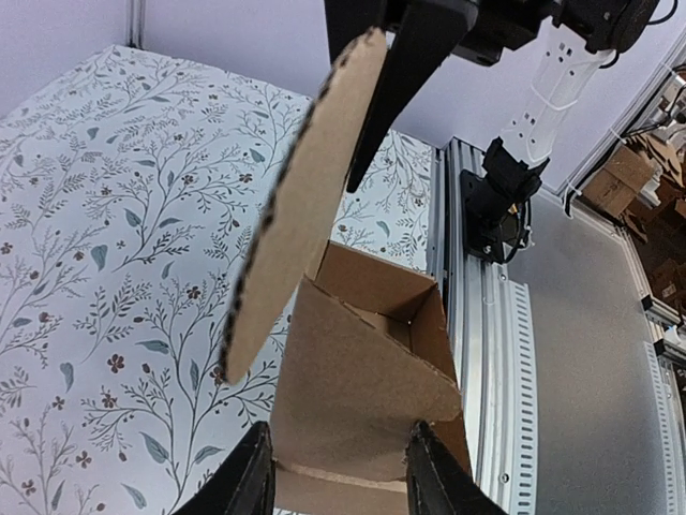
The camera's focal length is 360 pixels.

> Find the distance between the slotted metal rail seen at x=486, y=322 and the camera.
~43.2 cm.
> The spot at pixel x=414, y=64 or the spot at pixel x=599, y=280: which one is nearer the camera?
The spot at pixel x=414, y=64.
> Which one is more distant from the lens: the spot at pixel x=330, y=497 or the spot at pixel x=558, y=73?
The spot at pixel x=558, y=73.
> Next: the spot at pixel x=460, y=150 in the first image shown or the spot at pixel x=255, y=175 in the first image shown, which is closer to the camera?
The spot at pixel x=255, y=175 in the first image shown.
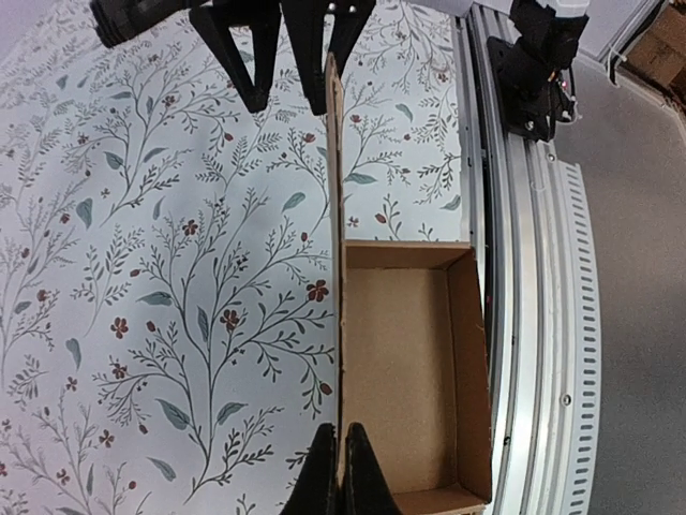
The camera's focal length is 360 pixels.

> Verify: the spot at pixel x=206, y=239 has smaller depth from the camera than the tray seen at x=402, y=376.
Nope.
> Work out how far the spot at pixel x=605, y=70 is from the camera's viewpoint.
~51.1 cm.
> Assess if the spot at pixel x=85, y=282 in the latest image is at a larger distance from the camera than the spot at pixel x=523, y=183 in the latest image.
Nope.
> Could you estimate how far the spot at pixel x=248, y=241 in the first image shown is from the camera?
~40.1 cm.
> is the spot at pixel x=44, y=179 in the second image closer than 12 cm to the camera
Nope.
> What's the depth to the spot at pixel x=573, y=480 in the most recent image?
~24.9 cm.
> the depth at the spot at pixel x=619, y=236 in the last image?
~35.9 cm.
